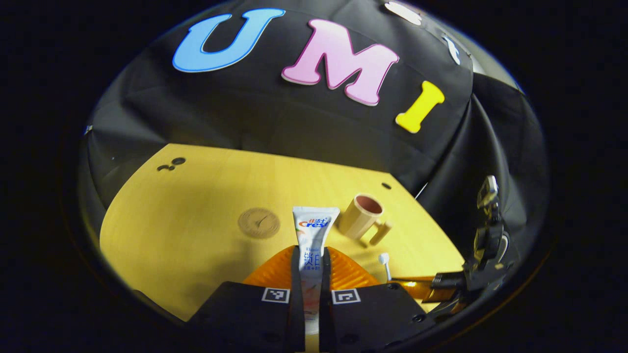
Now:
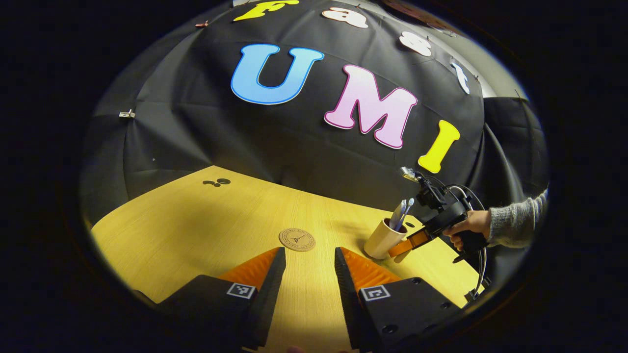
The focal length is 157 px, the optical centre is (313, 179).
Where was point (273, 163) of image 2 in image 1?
[229, 130]
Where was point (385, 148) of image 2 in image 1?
[358, 104]
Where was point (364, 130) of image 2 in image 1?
[332, 85]
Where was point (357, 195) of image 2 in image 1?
[327, 155]
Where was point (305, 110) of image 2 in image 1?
[259, 68]
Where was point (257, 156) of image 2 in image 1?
[212, 125]
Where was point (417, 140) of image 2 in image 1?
[395, 98]
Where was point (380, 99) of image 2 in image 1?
[354, 53]
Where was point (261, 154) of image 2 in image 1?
[215, 123]
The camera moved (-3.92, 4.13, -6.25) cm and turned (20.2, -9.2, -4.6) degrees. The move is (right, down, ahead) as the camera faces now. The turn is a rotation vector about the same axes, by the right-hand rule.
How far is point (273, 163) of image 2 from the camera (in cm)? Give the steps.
In image 1: (229, 130)
Lens distortion: too large to triangulate
Depth: about 62.9 cm
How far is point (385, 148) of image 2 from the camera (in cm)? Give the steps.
In image 1: (358, 104)
Lens distortion: too large to triangulate
Depth: about 58.8 cm
